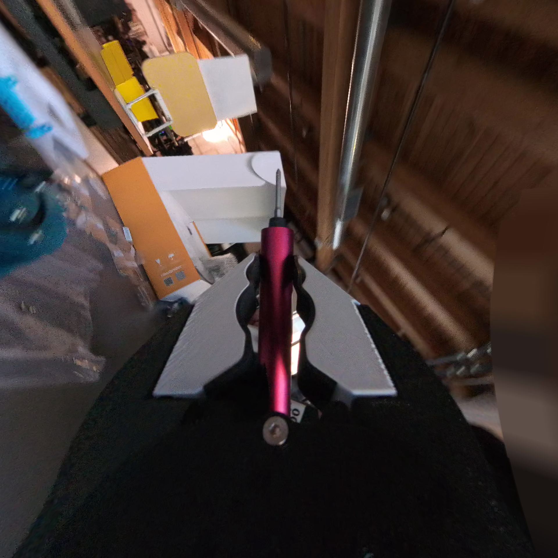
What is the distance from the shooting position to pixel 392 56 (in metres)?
2.30

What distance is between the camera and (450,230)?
2.64 m

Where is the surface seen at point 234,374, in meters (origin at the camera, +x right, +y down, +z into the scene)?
(-0.013, 0.028, 0.068)

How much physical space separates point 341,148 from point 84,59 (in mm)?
3320

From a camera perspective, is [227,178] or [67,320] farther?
[227,178]

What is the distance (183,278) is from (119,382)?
401 millimetres

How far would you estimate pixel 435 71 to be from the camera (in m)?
2.02

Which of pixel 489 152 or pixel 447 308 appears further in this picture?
pixel 447 308

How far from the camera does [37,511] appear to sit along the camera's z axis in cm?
14.1

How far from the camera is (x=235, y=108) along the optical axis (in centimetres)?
119.5

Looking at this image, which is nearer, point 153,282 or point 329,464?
point 329,464

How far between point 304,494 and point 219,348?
44mm

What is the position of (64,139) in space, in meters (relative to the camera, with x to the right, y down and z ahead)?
(-0.337, -0.220, 0.369)

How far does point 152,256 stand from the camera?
0.45m

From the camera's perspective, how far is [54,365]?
0.19 meters

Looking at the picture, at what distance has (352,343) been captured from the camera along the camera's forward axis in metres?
0.08

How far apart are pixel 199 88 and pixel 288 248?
1343 millimetres
